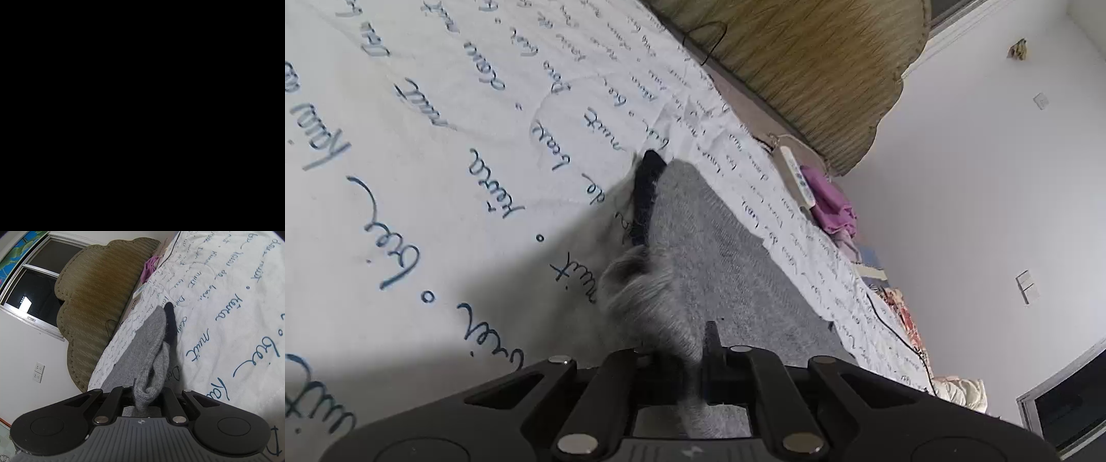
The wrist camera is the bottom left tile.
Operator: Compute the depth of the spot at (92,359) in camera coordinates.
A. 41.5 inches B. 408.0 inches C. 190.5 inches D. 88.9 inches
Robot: A.
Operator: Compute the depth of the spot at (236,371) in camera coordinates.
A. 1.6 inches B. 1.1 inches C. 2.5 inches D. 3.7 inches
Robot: D.
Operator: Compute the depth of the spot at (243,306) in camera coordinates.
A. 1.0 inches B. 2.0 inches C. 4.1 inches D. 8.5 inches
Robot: C.
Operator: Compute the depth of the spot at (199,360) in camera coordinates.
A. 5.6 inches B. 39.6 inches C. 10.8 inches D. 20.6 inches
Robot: A.
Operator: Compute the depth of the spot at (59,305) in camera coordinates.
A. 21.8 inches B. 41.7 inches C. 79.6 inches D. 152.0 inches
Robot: B.
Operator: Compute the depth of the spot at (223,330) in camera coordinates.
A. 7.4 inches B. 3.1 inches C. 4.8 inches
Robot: C.
